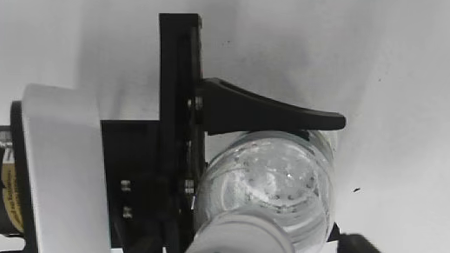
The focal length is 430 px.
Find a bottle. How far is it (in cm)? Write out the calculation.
Location: (265, 198)
Edges: (194, 217), (320, 249)
Size in pixels = √((320 - 194)² + (249 - 217)²) = 130 px
Actual size ≈ 5.3 cm
Depth = focal length × actual size / size in pixels = 430 × 5.3 / 130 = 17.5 cm
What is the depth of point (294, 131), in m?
0.206
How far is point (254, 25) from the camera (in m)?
0.263
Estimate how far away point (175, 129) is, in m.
0.195
